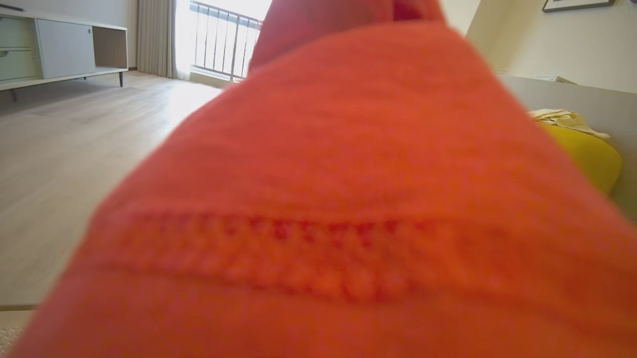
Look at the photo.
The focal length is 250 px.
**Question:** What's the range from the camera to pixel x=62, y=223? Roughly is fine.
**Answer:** 0.74 meters

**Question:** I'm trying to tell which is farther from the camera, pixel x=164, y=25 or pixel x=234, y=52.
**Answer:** pixel x=234, y=52

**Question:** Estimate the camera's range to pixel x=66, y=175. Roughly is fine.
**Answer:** 0.95 meters

